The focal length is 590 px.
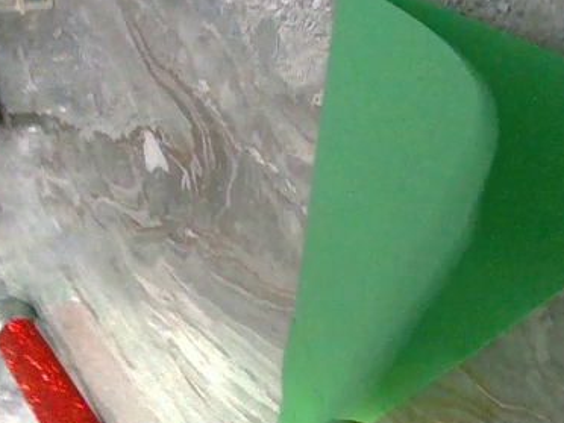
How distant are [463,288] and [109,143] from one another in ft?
0.676

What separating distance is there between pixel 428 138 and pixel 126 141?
0.175m

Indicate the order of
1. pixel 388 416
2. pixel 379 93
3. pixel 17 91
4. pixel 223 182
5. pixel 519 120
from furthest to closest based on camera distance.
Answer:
1. pixel 17 91
2. pixel 223 182
3. pixel 388 416
4. pixel 379 93
5. pixel 519 120

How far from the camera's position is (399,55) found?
12.2 centimetres

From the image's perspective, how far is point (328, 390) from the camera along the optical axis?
176mm

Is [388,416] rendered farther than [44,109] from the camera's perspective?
No

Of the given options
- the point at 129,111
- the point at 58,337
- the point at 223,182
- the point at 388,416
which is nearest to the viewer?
the point at 388,416

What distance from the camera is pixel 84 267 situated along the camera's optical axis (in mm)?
382

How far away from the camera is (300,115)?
159mm

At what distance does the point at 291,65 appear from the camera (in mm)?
157

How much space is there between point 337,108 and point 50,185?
0.999 ft

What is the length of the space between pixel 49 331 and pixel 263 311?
0.416 m

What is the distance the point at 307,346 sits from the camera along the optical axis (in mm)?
182

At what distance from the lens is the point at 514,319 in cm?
11.8

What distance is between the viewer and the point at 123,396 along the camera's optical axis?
0.393 meters

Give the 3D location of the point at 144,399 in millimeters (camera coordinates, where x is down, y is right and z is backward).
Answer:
(114, -83, -353)

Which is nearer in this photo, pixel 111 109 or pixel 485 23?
pixel 485 23

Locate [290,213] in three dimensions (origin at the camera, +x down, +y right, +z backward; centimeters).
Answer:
(0.1, 0.2, -17.5)

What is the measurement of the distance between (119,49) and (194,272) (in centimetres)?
9.7

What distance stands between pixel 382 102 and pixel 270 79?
0.151ft

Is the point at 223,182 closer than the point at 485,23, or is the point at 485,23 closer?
the point at 485,23

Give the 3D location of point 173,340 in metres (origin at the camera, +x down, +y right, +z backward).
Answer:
(0.062, -0.052, -0.284)

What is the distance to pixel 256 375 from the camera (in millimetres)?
222
